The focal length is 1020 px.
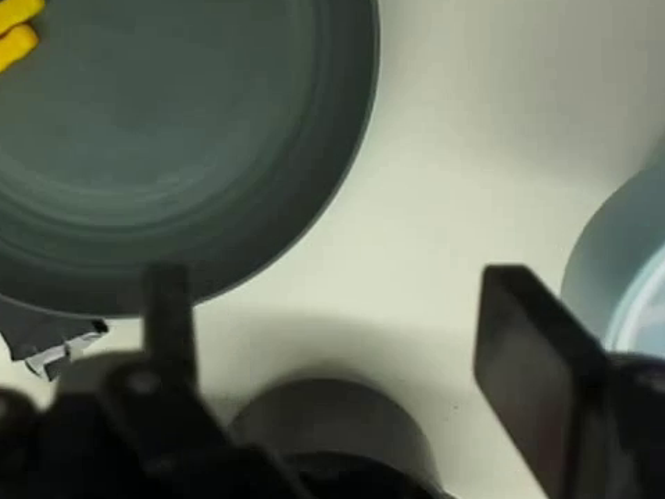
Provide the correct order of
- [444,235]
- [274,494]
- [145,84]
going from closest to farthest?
[274,494], [145,84], [444,235]

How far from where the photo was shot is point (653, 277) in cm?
30.7

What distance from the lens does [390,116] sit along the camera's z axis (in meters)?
0.482

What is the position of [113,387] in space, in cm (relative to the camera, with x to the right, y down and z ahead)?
(-2.7, 1.7, 12.3)

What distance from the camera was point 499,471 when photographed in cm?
54.6

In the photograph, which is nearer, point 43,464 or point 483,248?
point 43,464

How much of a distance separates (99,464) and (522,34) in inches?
15.36

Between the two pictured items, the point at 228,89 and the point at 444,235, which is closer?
the point at 228,89

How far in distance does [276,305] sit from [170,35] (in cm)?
14.4

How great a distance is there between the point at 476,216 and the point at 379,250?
1.87 inches

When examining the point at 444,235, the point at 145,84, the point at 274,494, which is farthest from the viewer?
the point at 444,235

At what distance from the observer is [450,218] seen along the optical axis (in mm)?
499

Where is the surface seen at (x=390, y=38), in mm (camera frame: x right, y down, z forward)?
(25, -96, 470)

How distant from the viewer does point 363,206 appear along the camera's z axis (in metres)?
0.496

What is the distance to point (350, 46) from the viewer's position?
44.6 centimetres

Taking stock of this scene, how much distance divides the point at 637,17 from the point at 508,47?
0.054m

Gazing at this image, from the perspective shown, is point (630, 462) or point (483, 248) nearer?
point (630, 462)

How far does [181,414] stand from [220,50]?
0.362 meters

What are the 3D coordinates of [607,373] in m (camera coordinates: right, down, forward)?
(0.034, 0.015, 0.138)

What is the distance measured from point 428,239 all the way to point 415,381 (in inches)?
2.95

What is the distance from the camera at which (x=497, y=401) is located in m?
0.170

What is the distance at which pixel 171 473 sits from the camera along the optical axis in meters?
0.100

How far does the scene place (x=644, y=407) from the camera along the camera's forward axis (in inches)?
5.09
